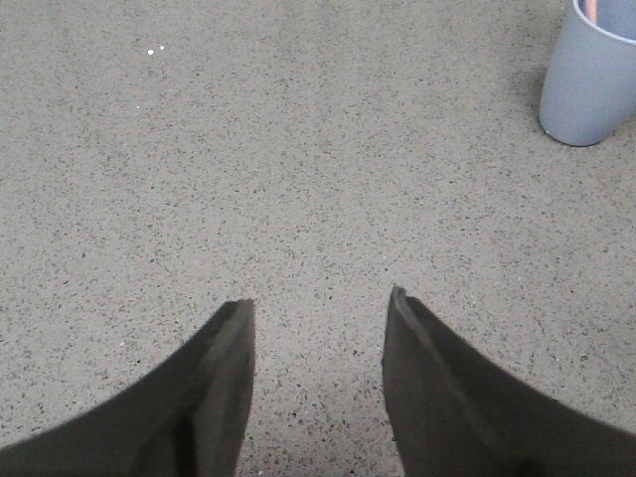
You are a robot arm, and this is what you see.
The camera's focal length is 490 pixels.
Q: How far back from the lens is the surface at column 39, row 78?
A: Looks like 451 millimetres.
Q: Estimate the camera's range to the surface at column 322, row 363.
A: Somewhere near 296 millimetres.
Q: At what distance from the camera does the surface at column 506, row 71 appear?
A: It's about 448 millimetres away.
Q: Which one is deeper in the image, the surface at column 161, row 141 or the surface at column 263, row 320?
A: The surface at column 161, row 141 is deeper.
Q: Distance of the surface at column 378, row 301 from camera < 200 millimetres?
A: No.
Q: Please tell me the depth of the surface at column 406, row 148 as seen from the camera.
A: I'd estimate 395 millimetres.
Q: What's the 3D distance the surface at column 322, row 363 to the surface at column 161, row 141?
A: My estimate is 227 millimetres.
